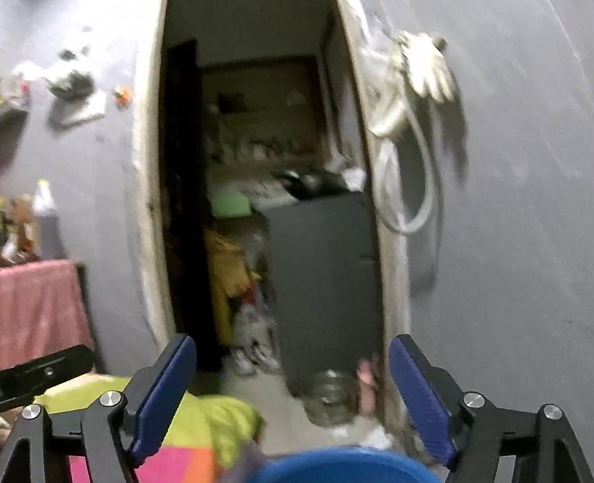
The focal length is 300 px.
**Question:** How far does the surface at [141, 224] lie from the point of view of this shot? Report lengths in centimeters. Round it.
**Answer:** 80

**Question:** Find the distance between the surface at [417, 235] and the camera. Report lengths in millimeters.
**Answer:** 840

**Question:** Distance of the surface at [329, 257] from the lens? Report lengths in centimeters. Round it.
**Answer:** 121

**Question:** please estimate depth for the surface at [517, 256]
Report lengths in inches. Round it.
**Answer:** 19

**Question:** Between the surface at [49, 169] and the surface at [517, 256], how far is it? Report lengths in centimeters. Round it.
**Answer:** 132

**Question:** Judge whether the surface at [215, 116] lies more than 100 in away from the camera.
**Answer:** no

